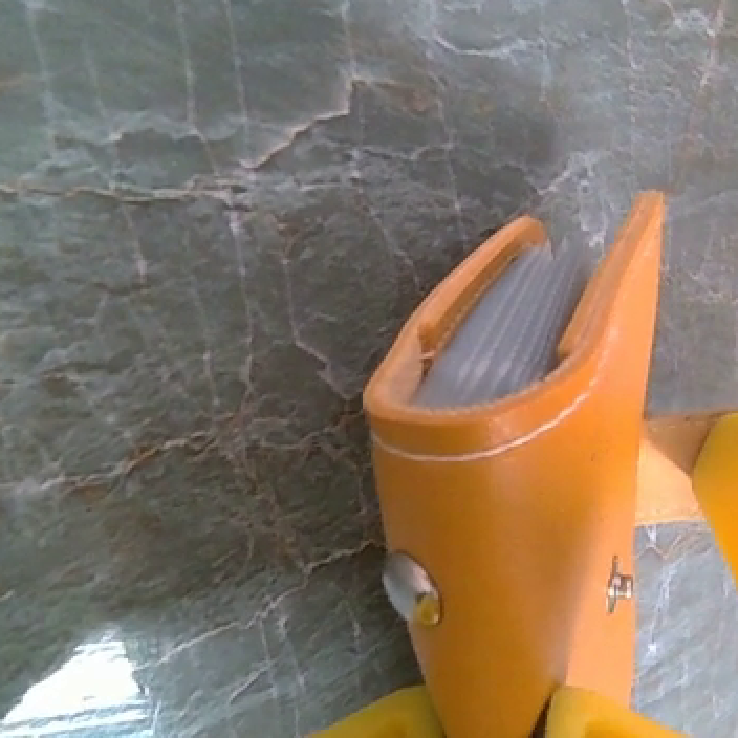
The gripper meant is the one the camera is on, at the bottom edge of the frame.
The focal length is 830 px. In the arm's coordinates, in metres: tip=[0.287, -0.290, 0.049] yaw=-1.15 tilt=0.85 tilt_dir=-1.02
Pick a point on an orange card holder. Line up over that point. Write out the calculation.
Orange card holder: pixel (512, 533)
Spot straight below the gripper: (301, 614)
Gap right in the picture ≈ -0.009 m (measured parallel to the ground, though from here the point appears right of the landing spot)
Gap up in the picture ≈ 0.033 m
Picture right, in the arm's axes = (cos(yaw), sin(yaw)) = (cos(-1.15), sin(-1.15)) = (0.408, -0.913)
Picture up, in the arm's axes = (-sin(yaw), cos(yaw)) = (0.913, 0.408)
Move = gap right · picture right + gap up · picture up = -0.009 · (0.408, -0.913) + 0.033 · (0.913, 0.408) = (0.026, 0.022) m
Target = tip + move = (0.287, -0.290) + (0.026, 0.022) = (0.313, -0.268) m
Length of the move = √(0.026² + 0.022²) = 0.034 m
Lined up before the move (within 0.02 m)? 0.034 ≥ 0.02, so no
